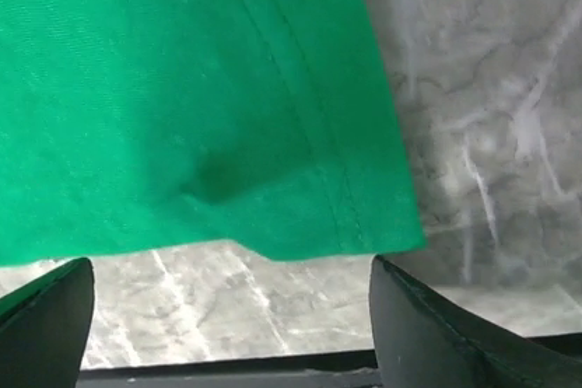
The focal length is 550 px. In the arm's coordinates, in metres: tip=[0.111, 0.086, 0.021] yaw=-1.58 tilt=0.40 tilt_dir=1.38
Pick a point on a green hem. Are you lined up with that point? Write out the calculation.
Green hem: at (344, 94)
Going straight down, the gripper lands at: (248, 238)
Error right in the image ≈ 0.022 m
Error up in the image ≈ 0.053 m
Image right, in the arm's axes = (cos(yaw), sin(yaw)) = (cos(-1.58), sin(-1.58)) = (-0.009, -1.000)
Image up, in the arm's axes = (-sin(yaw), cos(yaw)) = (1.000, -0.009)
Move = error right * image right + error up * image up = 0.022 * (-0.009, -1.000) + 0.053 * (1.000, -0.009) = (0.053, -0.022) m
New position = tip + move = (0.111, 0.086) + (0.053, -0.022) = (0.164, 0.064) m
Length of the move = sqrt(0.053^2 + (-0.022)^2) = 0.057 m
Lined up (within 0.02 m)? 0.057 >= 0.02, so no
